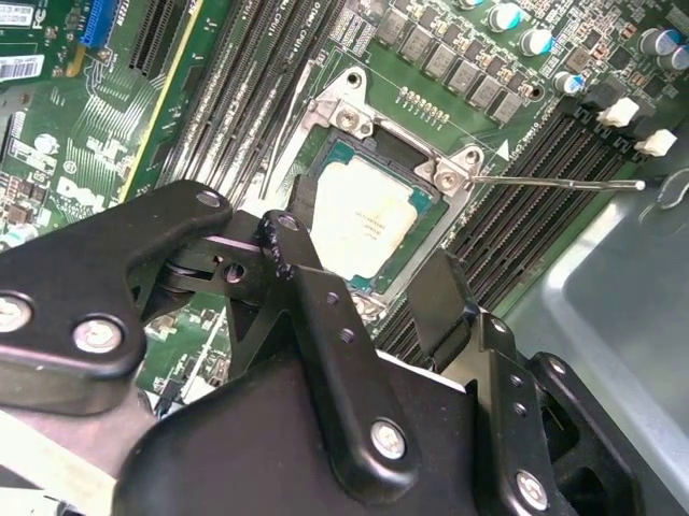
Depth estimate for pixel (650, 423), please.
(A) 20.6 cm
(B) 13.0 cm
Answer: B
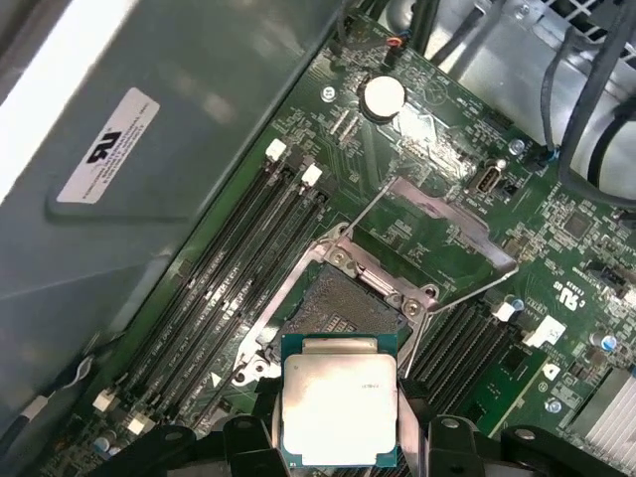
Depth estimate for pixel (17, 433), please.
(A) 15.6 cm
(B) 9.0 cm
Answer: A
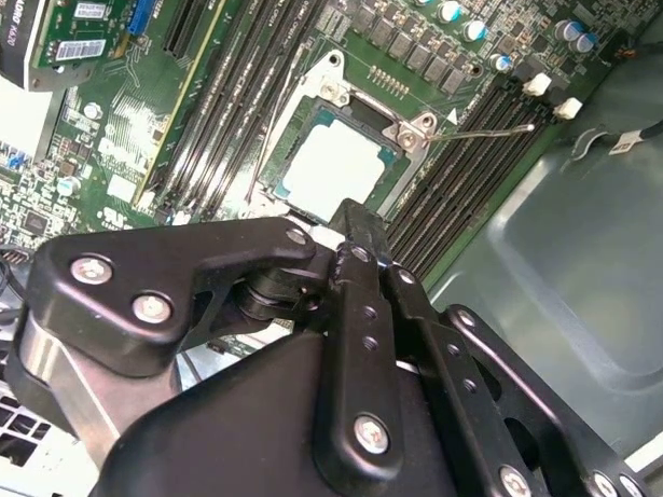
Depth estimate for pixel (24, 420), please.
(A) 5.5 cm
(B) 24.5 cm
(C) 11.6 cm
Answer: B
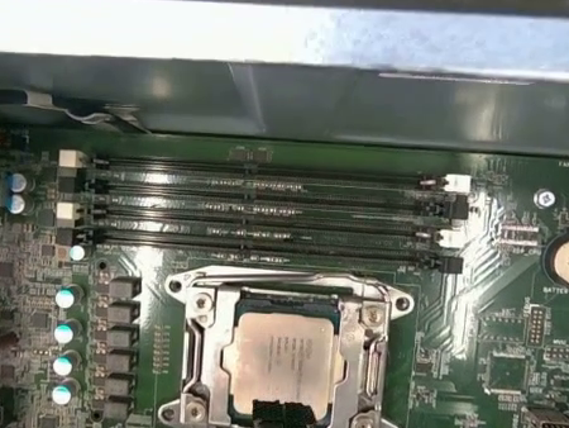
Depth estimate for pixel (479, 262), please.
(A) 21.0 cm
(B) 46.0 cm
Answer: A
